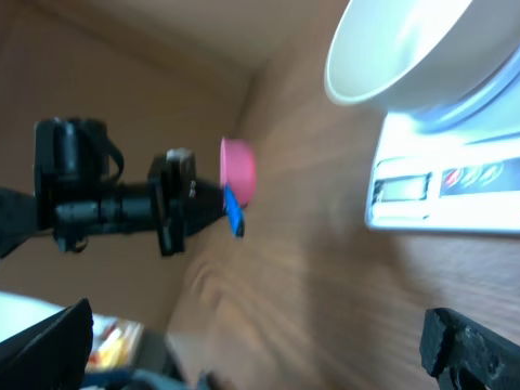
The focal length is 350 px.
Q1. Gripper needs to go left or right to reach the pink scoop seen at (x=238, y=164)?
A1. left

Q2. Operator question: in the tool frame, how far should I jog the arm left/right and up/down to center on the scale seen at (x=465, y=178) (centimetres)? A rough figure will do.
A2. right by 14cm / down by 2cm

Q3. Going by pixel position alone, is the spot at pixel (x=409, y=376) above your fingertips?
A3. no

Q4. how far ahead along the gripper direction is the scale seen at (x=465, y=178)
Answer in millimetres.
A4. 159mm

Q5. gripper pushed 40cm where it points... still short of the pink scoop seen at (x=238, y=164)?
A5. no

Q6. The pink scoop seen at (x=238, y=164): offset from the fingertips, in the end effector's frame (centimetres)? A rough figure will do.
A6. left by 3cm / down by 5cm / forward by 26cm

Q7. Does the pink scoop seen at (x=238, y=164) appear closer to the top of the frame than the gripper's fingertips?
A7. yes

